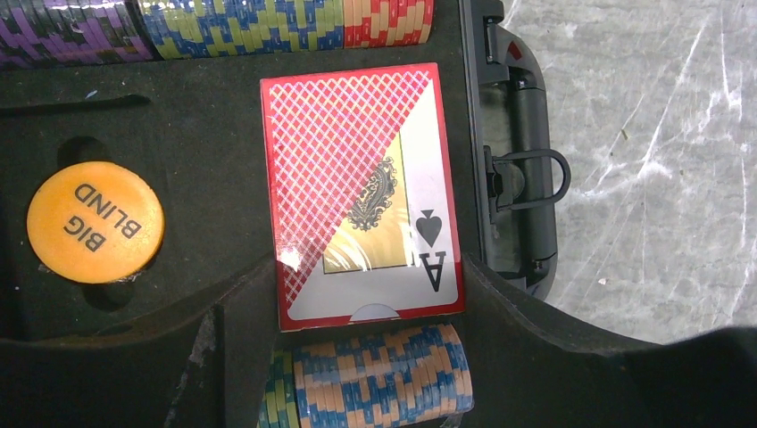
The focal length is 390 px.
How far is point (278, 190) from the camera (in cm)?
14.2
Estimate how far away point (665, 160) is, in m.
0.24
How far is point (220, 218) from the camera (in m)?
0.15
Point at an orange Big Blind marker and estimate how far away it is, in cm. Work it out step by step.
Location: (95, 225)
Edges: (95, 161), (95, 283)
Span in the image = 283 − 161 = 122 px
Actual span ≈ 4.8 cm
Distance from the camera = focal length × actual span ÷ span in the image = 390 × 4.8 ÷ 122 = 15.3 cm
